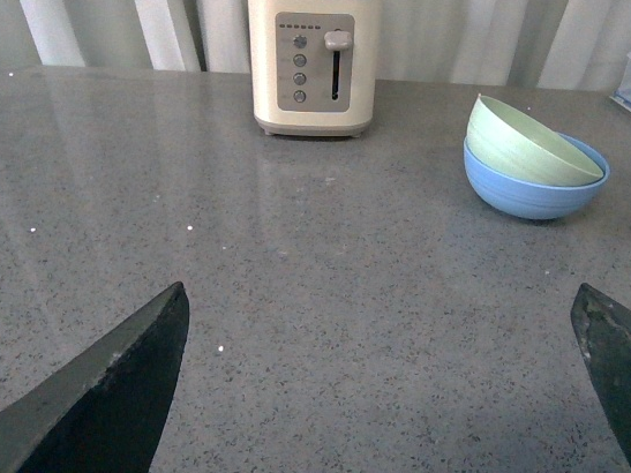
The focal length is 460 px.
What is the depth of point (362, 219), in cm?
44.0
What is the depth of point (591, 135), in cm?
64.0
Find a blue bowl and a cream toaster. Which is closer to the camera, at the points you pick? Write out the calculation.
Blue bowl: pixel (521, 199), depth ≈ 41.2 cm
Cream toaster: pixel (314, 8), depth ≈ 48.4 cm
Compare the depths: 41.2 < 48.4
Answer: blue bowl
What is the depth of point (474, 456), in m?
0.25
